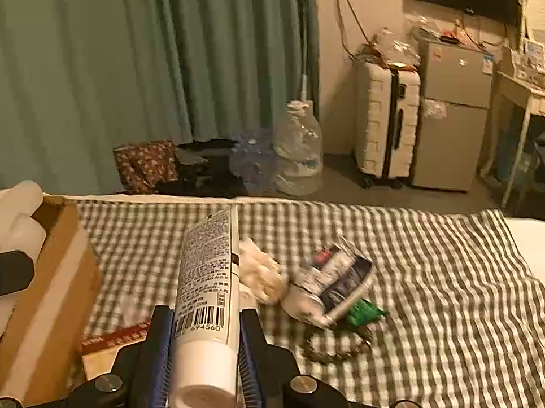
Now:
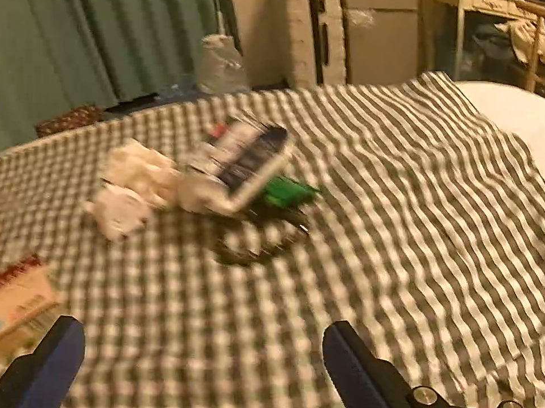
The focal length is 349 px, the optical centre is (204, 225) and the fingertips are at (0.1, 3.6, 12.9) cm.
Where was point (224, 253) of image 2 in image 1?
[309, 351]
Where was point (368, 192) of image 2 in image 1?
[418, 322]
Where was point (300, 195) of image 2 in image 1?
[370, 317]
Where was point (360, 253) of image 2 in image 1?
[403, 369]
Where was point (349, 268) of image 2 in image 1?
[394, 380]
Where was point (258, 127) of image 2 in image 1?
[352, 257]
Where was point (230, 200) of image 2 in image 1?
[324, 317]
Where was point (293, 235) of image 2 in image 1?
[359, 346]
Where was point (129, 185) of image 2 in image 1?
[242, 279]
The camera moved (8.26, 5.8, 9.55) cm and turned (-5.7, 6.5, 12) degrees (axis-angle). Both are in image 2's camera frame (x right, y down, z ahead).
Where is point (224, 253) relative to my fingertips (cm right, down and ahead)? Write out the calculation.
Same point in image 1: (309, 351)
Lens distortion: too large to triangulate
Estimated depth: about 29.6 cm
Right of the camera = (x - centre x) * depth / focal length = (224 - 204) * 29.6 / 349 = 1.7 cm
Down from the camera = (y - centre y) * depth / focal length = (253 - 225) * 29.6 / 349 = 2.4 cm
From the fingertips = (right, down, depth) - fingertips = (1.7, 2.4, 29.6) - (0.1, 3.6, 12.9) = (1.6, -1.2, 16.7) cm
If I closed now, would that point be between the fingertips? no
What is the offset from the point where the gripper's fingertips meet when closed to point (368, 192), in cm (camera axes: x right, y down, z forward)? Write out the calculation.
Same point in image 1: (418, 322)
Lens distortion: too large to triangulate
Estimated depth: about 29.3 cm
Right of the camera: about 15.0 cm
Down from the camera: about -3.0 cm
From the fingertips = (right, down, depth) - fingertips = (15.0, -3.0, 29.3) - (0.1, 3.6, 12.9) = (14.9, -6.6, 16.4) cm
If I closed now, would that point be between the fingertips? no
